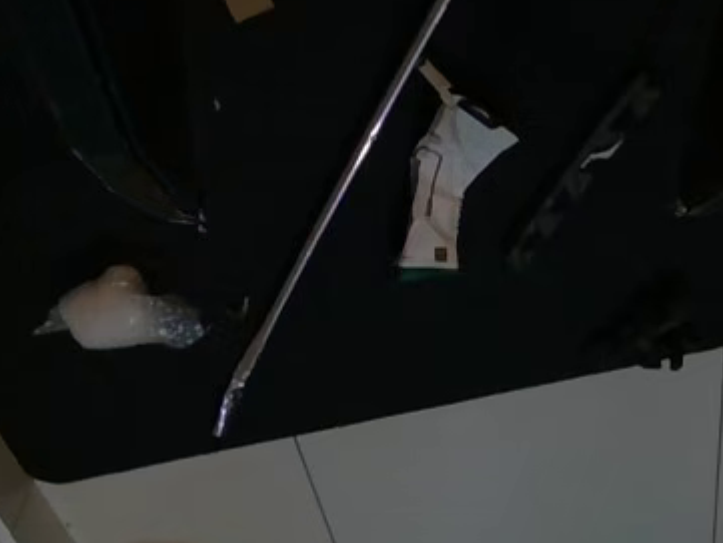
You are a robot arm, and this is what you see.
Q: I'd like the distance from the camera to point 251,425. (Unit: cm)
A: 80.5 centimeters
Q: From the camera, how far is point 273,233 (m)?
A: 0.682 meters
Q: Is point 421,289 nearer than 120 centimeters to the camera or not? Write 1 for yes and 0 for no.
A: 1
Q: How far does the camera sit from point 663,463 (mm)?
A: 885 millimeters
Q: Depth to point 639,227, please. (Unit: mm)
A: 706 millimeters
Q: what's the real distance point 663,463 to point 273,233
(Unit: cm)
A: 52.8 centimeters
